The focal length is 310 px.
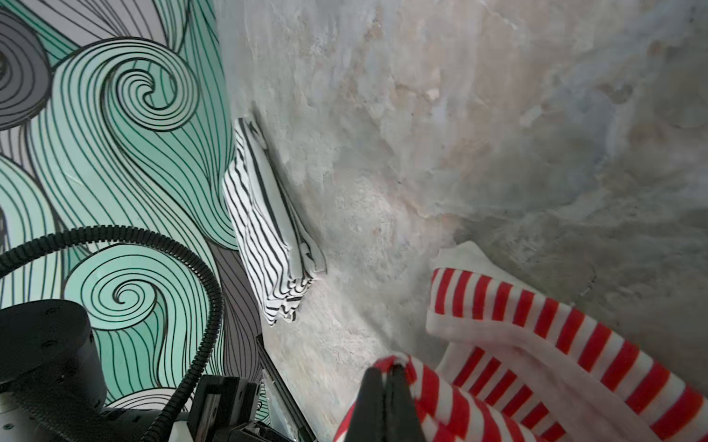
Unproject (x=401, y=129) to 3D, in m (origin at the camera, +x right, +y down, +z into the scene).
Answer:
(0.029, -0.051, 0.182)

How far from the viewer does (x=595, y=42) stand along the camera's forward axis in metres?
0.098

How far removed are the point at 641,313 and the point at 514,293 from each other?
0.042 meters

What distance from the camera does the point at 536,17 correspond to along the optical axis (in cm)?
11.0

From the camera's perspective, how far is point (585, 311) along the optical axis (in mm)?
122

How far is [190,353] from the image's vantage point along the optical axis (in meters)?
0.627

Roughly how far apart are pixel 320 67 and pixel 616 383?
23.9cm

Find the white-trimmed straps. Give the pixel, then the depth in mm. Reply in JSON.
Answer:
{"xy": [504, 331], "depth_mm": 134}

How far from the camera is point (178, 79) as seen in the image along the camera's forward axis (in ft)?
1.537

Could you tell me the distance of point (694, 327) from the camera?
0.315 ft

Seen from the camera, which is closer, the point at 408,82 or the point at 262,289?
the point at 408,82

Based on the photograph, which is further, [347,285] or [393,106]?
[347,285]

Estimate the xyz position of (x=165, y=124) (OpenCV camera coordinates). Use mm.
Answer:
(-277, -135, 480)

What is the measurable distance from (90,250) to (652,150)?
0.636 meters

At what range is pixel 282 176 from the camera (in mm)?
342

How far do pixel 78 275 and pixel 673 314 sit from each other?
659mm

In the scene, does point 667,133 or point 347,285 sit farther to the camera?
point 347,285

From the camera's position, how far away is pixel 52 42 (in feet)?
1.310
